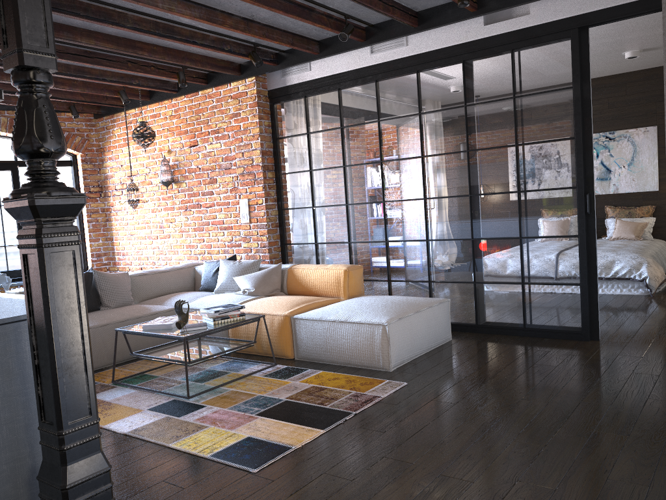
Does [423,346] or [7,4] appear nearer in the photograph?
[7,4]

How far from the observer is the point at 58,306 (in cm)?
194

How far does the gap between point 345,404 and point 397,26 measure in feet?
10.6

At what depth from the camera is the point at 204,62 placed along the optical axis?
560 centimetres

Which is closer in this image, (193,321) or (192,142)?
(193,321)

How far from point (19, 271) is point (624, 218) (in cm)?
804

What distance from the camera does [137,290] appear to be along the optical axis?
575 cm

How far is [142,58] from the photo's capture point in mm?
5513

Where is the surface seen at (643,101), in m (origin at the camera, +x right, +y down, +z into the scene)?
(4.18, -2.05, 7.77)

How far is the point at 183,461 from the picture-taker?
2.76 meters

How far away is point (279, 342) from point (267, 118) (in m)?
2.64

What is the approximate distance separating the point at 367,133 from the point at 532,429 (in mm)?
3357

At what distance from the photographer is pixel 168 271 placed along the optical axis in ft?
20.0

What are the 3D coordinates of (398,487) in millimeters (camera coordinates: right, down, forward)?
(268, 959, 2363)

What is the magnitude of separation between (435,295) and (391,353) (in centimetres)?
134

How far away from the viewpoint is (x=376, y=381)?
12.5 ft

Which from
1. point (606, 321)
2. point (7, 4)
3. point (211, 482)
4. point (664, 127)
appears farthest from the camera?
point (664, 127)

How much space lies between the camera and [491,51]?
4674mm

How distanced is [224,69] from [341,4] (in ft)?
5.79

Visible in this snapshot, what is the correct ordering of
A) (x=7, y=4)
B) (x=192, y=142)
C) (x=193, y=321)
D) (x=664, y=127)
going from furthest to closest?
(x=664, y=127), (x=192, y=142), (x=193, y=321), (x=7, y=4)

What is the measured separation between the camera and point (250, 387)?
385 cm

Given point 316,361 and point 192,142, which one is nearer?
point 316,361

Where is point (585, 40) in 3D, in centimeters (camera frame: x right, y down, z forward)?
(188, -159, 430)
